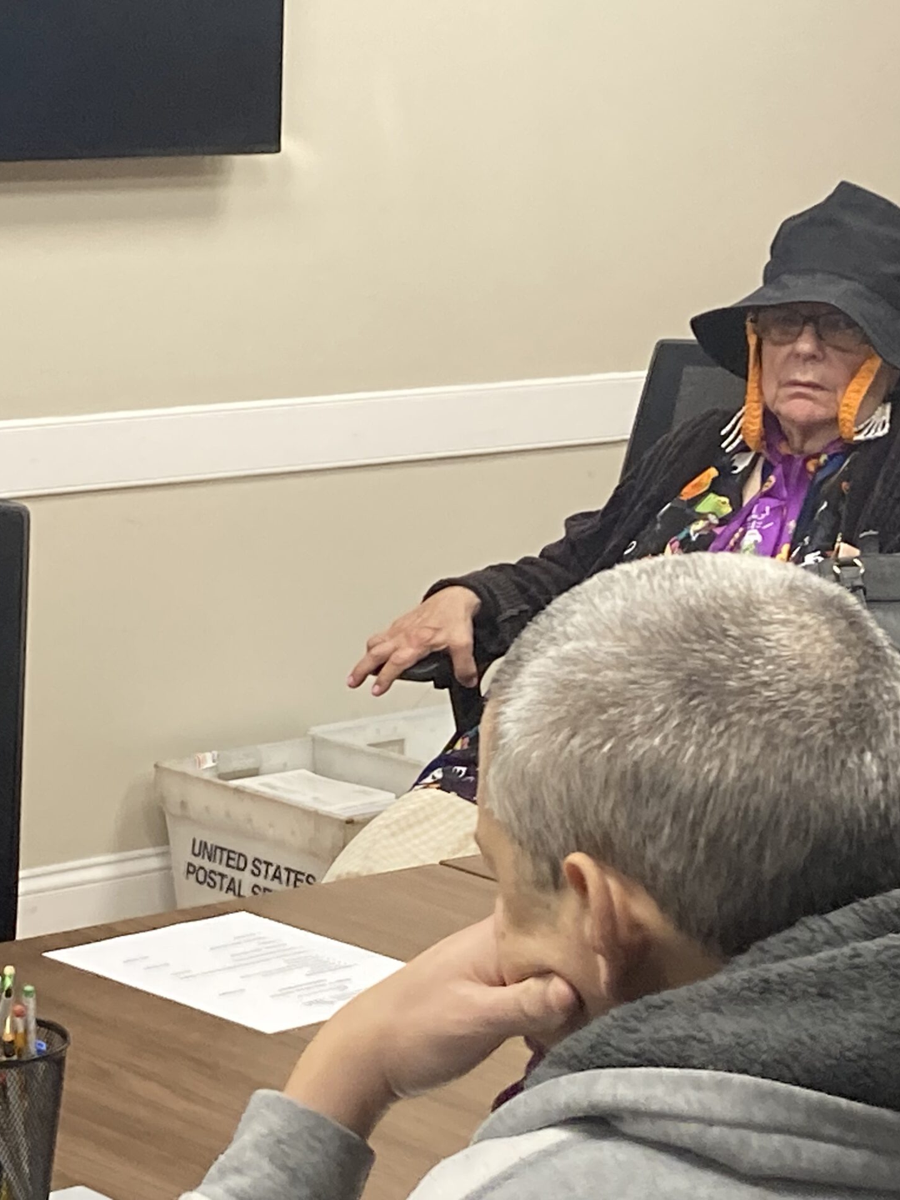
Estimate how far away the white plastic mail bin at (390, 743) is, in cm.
395.3
